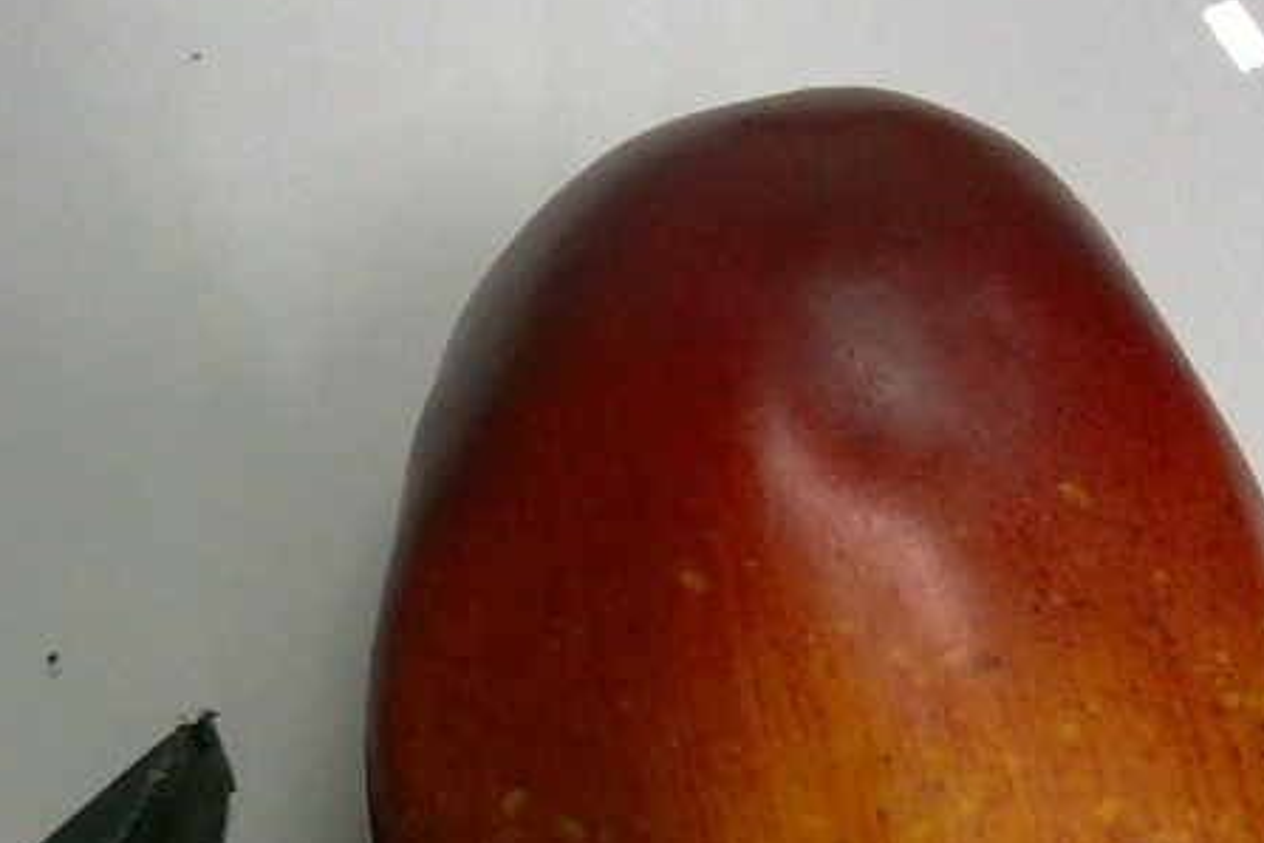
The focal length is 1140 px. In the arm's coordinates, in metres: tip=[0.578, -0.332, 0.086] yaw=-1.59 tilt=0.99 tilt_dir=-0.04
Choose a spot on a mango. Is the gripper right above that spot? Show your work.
Mango: at (872, 708)
Spot straight below the gripper: (684, 731)
Error right in the image ≈ 0.006 m
Error up in the image ≈ -0.008 m, ignoring height (the point only appears above the landing spot because of the viewpoint)
Image right, in the arm's axes = (cos(yaw), sin(yaw)) = (cos(-1.59), sin(-1.59)) = (-0.019, -1.000)
Image up, in the arm's axes = (-sin(yaw), cos(yaw)) = (1.000, -0.019)
Move = error right · image right + error up · image up = 0.006 · (-0.019, -1.000) + (-0.008) · (1.000, -0.019) = (-0.008, -0.006) m
Target = tip + move = (0.578, -0.332) + (-0.008, -0.006) = (0.570, -0.338) m
Length of the move = √((-0.008)² + (-0.006)²) = 0.010 m
Lined up (within 0.02 m)? 0.010 < 0.02, so yes
